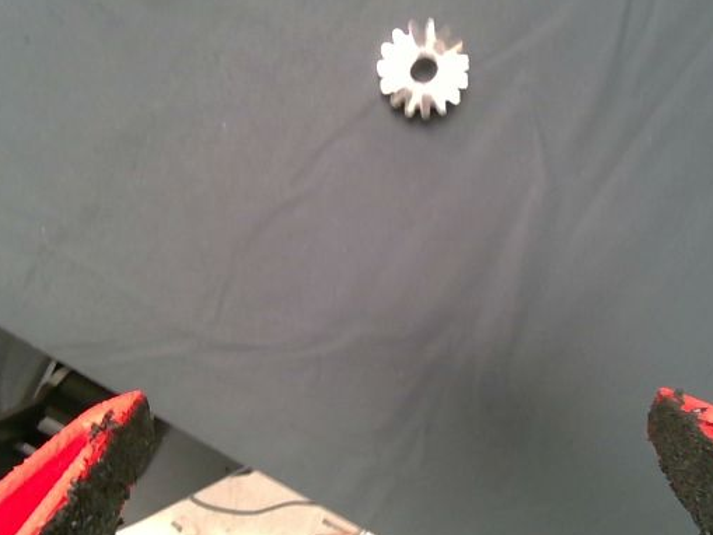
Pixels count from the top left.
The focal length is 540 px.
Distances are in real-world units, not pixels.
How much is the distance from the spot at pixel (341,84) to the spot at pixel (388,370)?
About 190mm
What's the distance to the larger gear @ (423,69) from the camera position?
About 314mm
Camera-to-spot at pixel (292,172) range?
About 343mm
